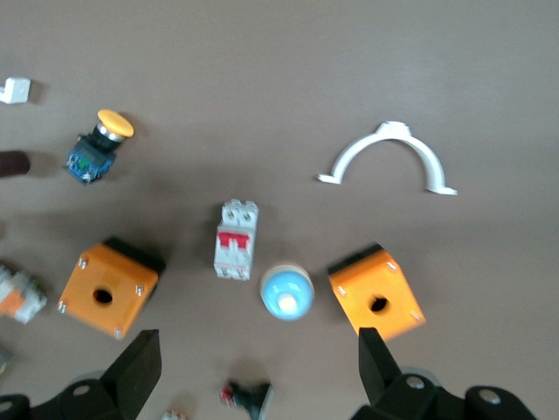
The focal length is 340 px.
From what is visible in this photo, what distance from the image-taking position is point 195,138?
15.16 inches

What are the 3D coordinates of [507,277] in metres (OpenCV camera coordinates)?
(0.283, 0.083, 0.420)

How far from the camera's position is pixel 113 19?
35.7 cm

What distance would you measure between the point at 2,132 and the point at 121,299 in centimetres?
24.0

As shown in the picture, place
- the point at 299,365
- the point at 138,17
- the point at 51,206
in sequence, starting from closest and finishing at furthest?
the point at 138,17 < the point at 51,206 < the point at 299,365

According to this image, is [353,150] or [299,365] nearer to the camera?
[353,150]

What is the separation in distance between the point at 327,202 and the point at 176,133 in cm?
19.1

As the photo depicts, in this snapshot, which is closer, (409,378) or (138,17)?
(409,378)

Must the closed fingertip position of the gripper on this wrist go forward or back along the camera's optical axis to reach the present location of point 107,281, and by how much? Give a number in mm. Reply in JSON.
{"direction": "forward", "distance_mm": 188}

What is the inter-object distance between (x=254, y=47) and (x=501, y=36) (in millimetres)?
264

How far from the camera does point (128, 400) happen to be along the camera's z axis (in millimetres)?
118

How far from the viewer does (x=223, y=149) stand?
387 mm

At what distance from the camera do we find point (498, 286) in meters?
0.423

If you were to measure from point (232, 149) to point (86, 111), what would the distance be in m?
0.170

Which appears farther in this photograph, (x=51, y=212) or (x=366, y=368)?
(x=51, y=212)

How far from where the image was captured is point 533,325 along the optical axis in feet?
1.427

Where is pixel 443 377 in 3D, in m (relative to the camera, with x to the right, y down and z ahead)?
(0.219, 0.225, 0.454)

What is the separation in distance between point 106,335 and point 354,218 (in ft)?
1.168

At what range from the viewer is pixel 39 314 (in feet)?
1.432

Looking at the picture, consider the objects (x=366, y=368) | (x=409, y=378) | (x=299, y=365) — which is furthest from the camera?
(x=299, y=365)

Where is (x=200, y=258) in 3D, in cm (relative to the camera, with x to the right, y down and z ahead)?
(-10.0, 5.8, 41.8)

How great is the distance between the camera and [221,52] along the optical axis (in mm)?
364

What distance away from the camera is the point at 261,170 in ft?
1.288

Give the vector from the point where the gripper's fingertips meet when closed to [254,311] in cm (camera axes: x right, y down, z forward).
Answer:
(-2.4, 6.8, 27.0)

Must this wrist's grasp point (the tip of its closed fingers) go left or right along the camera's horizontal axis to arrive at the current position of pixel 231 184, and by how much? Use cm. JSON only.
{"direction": "left", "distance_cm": 4.8}

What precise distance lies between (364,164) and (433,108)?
9.7 centimetres

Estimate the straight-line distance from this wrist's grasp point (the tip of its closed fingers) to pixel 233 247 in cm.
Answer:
18.5
